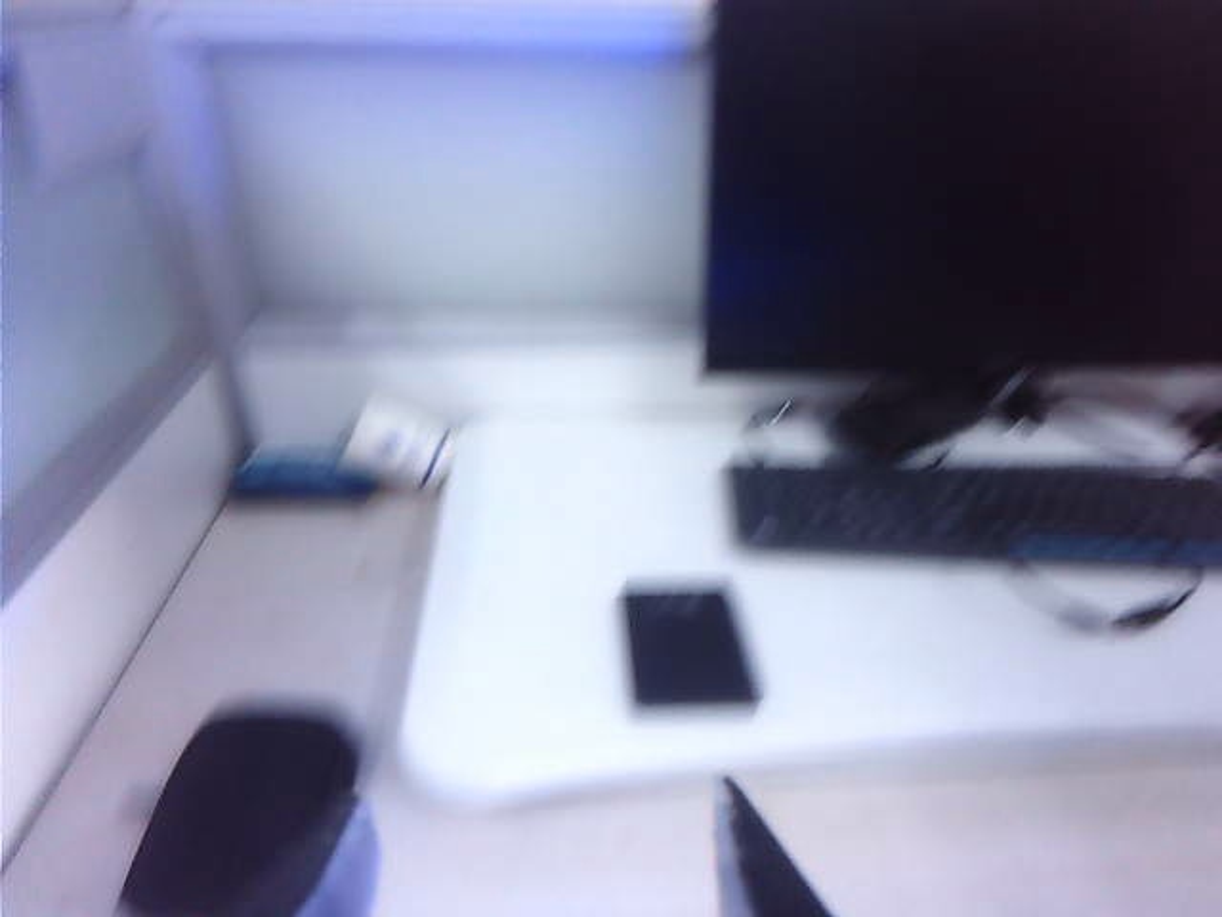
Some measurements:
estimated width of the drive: 7.9 cm
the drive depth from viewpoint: 57.6 cm
